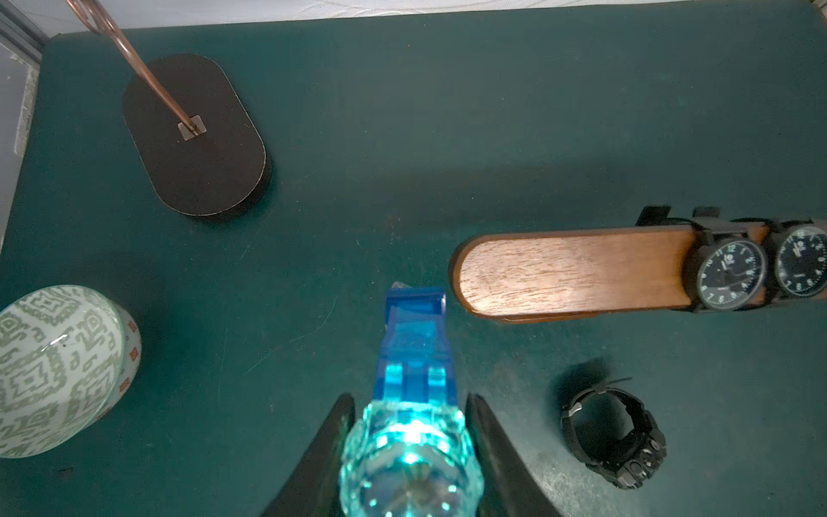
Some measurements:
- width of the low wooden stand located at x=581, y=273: 5cm
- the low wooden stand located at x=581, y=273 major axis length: 13cm
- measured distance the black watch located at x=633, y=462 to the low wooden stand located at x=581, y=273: 18cm
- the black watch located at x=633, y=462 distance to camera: 23cm
